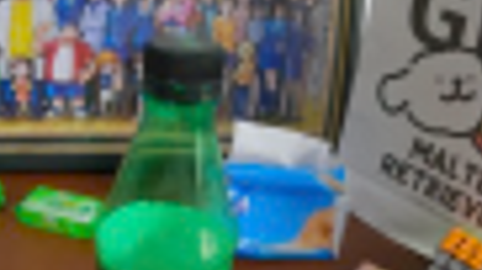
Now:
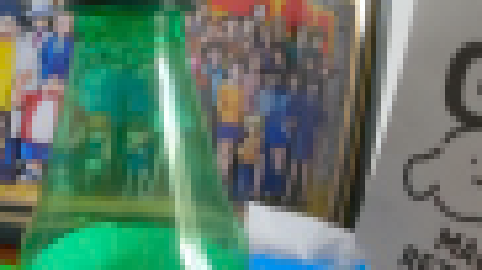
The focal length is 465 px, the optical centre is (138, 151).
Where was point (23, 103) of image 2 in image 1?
[45, 50]
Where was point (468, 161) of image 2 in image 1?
[434, 80]
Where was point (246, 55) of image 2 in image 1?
out of view
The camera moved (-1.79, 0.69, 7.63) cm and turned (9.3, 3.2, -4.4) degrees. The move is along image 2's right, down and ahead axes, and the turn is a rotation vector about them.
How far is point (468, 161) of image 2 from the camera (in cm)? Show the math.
Match in image 1: (434, 80)
Lens distortion: too large to triangulate
Depth ≈ 33.4 cm
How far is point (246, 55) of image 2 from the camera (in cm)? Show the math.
Match in image 1: out of view, so can't triangulate
Depth ≈ 47.6 cm
